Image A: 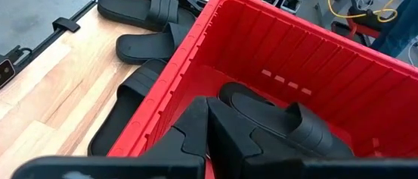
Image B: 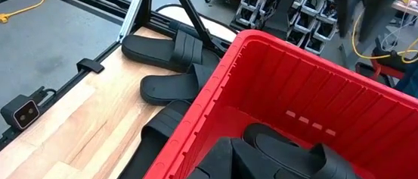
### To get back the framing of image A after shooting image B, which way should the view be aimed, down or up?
down

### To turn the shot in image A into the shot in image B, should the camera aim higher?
yes

